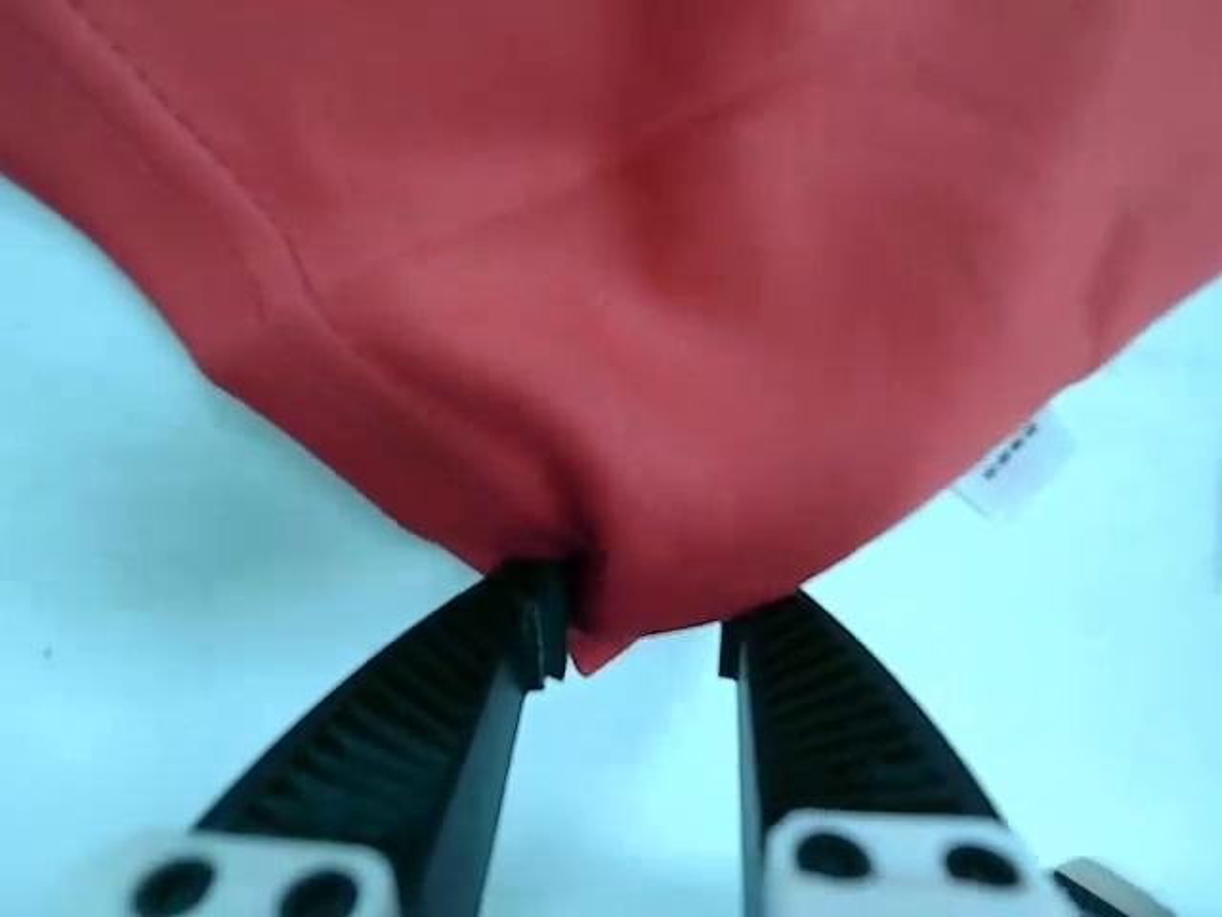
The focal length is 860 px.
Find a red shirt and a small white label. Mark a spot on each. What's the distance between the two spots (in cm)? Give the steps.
Red shirt: at (632, 289), depth ≈ 12.3 cm
Small white label: at (1007, 465), depth ≈ 13.0 cm
Difference in the image plane ≈ 6.2 cm
Depth difference = 13.0 - 12.3 = 0.7 cm
Straight-line distance = sqrt(difference in the image plane^2 + depth difference^2) = sqrt(6.2^2 + 0.7^2) = 6.2 cm
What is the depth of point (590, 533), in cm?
12.9
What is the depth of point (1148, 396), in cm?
12.6
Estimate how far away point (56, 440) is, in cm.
12.2
